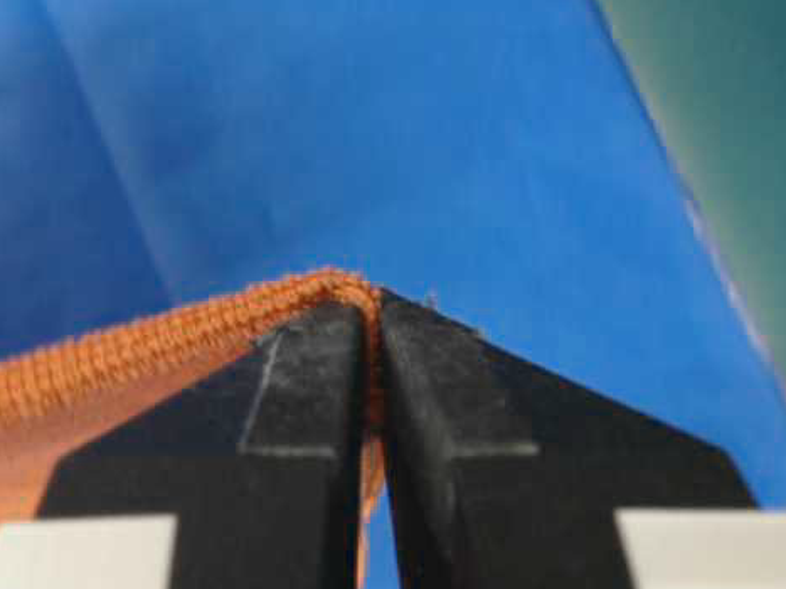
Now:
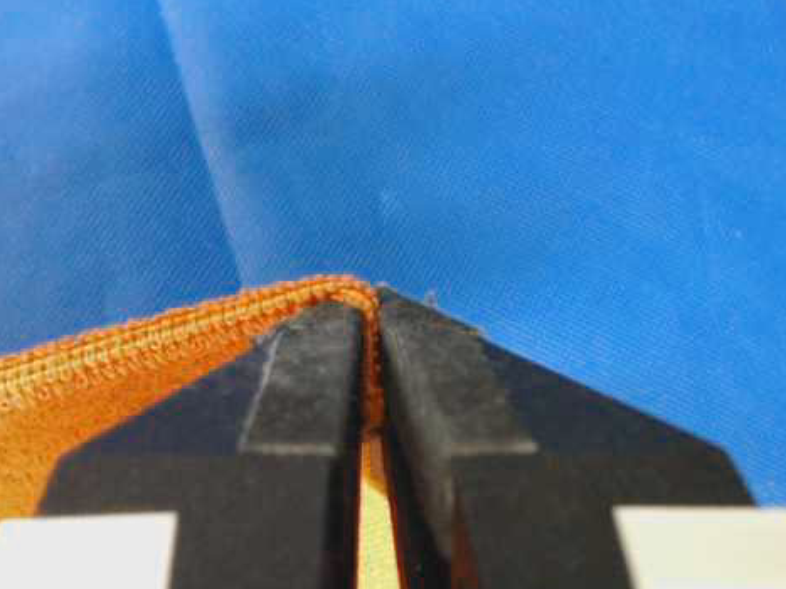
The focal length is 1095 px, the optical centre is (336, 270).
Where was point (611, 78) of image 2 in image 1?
[442, 97]
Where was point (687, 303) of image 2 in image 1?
[519, 270]
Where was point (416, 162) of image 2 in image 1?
[290, 183]
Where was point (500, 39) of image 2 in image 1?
[349, 77]
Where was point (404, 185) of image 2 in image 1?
[282, 203]
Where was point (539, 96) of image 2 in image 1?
[384, 119]
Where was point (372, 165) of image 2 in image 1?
[255, 190]
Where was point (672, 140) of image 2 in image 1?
[496, 141]
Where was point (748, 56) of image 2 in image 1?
[552, 66]
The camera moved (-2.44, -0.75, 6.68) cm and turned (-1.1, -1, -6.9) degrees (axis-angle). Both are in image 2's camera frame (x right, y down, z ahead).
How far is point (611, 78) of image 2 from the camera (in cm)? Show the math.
Same point in image 1: (442, 97)
Lens distortion: small
With the camera's turn undone = (442, 97) rotated by (1.1, 1, 6.9) degrees = (483, 90)
Parallax in x = 483 - 611 = -128 px
Pixels from centre = 483 - 336 = 147 px
Depth = (focal length * move right - pixels from centre * move ahead) / parallax = (1095 * (-2.44) - 147 * 6.68) / (-128) = (-2671.8 - 981.96) / (-128) = -3653.76 / (-128) = 28.5 cm
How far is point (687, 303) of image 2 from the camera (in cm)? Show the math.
Same point in image 1: (519, 270)
Lens distortion: small
With the camera's turn undone = (519, 270) rotated by (1.1, 1, 6.9) degrees = (539, 272)
Parallax in x = 539 - 687 = -148 px
Pixels from centre = 539 - 336 = 203 px
Depth = (focal length * move right - pixels from centre * move ahead) / parallax = (1095 * (-2.44) - 203 * 6.68) / (-148) = (-2671.8 - 1356.04) / (-148) = -4027.84 / (-148) = 27.2 cm
